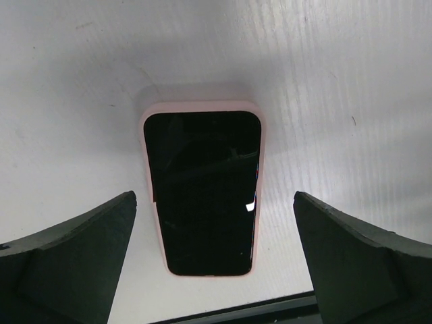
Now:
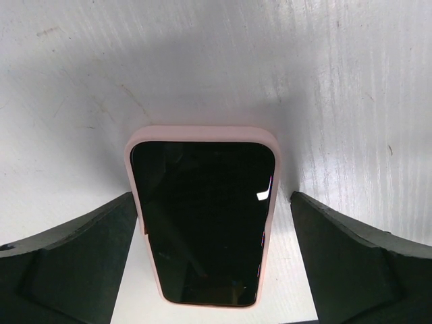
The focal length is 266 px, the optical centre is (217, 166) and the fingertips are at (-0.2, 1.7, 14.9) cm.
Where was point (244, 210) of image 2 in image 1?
[236, 176]
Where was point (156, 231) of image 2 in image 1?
[163, 199]
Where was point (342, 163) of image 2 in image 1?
[317, 133]
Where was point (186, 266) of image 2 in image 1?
[188, 234]
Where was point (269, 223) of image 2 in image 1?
[259, 190]
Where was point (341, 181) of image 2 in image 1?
[317, 150]
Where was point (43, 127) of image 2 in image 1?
[71, 105]
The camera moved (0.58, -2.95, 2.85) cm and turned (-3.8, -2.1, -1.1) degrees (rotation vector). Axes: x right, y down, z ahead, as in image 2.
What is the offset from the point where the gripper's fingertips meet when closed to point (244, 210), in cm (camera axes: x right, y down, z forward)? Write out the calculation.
Same point in image 1: (236, 176)
Lens distortion: small
Corrected for the turn = (236, 176) rotated by (3.8, 2.1, 1.1) degrees = (246, 159)
Disparity in y = 159 − 210 = -51 px
Pixels from centre = 159 − 166 = -7 px
Depth = (focal length × move down − pixels from centre × move ahead) / disparity = (266 × (-2.95) − (-7) × 2.85) / (-51) = (-784.7 − (-19.95)) / (-51) = -764.75 / (-51) = 15.0 cm
Right of the camera = (x − centre x) × depth / focal length = (244 − 217) × 15.0 / 266 = 1.5 cm
Down from the camera = (y − centre y) × depth / focal length = (210 − 166) × 15.0 / 266 = 2.5 cm
From the fingertips = (right, down, depth) − fingertips = (1.5, 2.5, 15.0) − (-0.2, 1.7, 14.9) = (1.7, 0.8, 0.1) cm
Between the fingers? yes
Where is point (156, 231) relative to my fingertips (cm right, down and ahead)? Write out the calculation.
Same point in image 1: (163, 199)
Lens distortion: small
Corrected for the turn = (163, 199) rotated by (3.8, 2.1, 1.1) degrees = (173, 180)
Disparity in y = 180 − 231 = -51 px
Pixels from centre = 180 − 166 = 14 px
Depth = (focal length × move down − pixels from centre × move ahead) / disparity = (266 × (-2.95) − 14 × 2.85) / (-51) = (-784.7 − 39.9) / (-51) = -824.6 / (-51) = 16.2 cm
Right of the camera = (x − centre x) × depth / focal length = (156 − 217) × 16.2 / 266 = -3.7 cm
Down from the camera = (y − centre y) × depth / focal length = (231 − 166) × 16.2 / 266 = 4.0 cm
From the fingertips = (right, down, depth) − fingertips = (-3.7, 4.0, 16.2) − (-0.2, 1.7, 14.9) = (-3.5, 2.3, 1.3) cm
Between the fingers? no
